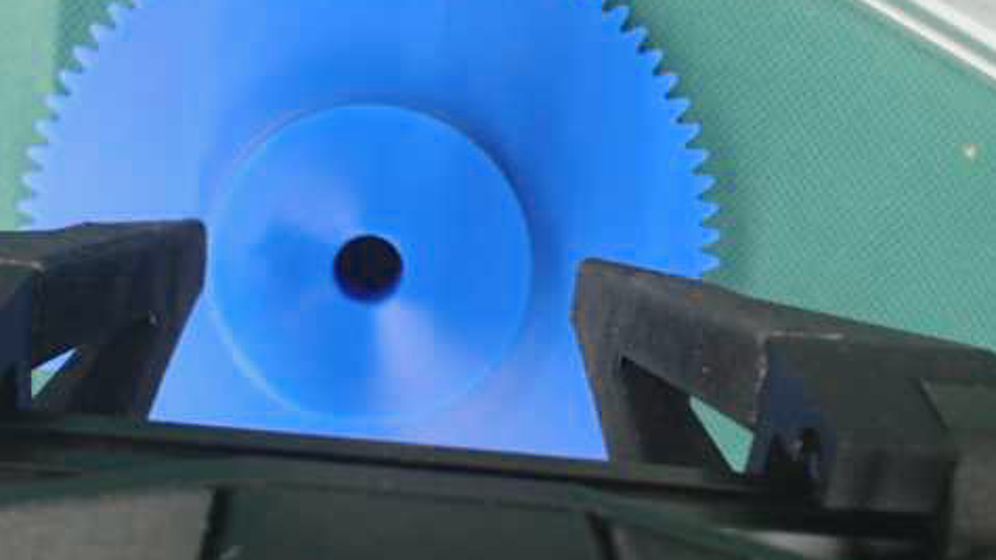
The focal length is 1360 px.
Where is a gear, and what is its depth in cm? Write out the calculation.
Location: (453, 202)
Edge pixels: (45, 137), (700, 197)
Size in the image = √((700 − 45)² + (197 − 137)²) = 658 px
Actual size ≈ 11.2 cm
Distance = focal length × actual size / size in the image = 1360 × 11.2 / 658 = 23.1 cm
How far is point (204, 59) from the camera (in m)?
0.226
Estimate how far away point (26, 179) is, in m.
0.234
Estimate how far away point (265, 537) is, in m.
0.095
